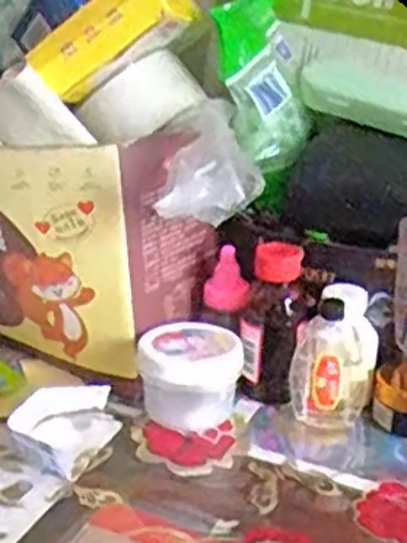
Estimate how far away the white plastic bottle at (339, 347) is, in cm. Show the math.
Endpoints: (355, 286), (326, 428)
True span ~ 9.4 cm
Span in the image = sqrt((355 - 326)**2 + (428 - 286)**2) = 145 px
Focal length ~ 840 px
Depth = focal length * true span / span in the image = 840 * 9.4 / 145 = 54.5 cm
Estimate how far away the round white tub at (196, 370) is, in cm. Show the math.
Endpoints: (188, 320), (188, 433)
True span ~ 7.5 cm
Span in the image = 433 - 320 = 113 px
Depth = focal length * true span / span in the image = 840 * 7.5 / 113 = 55.8 cm
